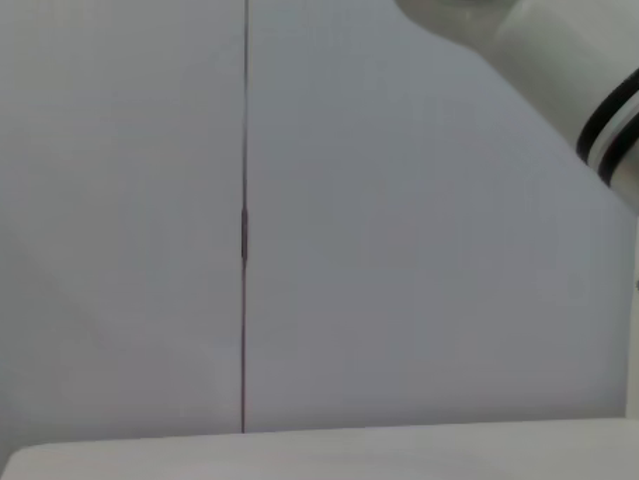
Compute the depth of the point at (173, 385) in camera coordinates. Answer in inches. 28.5 in
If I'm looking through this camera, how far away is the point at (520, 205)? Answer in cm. 78.2 cm
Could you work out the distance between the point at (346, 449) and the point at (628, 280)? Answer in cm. 32.2 cm
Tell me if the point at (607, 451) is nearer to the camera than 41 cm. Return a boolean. False
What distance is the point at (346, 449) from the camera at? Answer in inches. 27.7 in
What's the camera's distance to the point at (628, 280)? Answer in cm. 81.5 cm
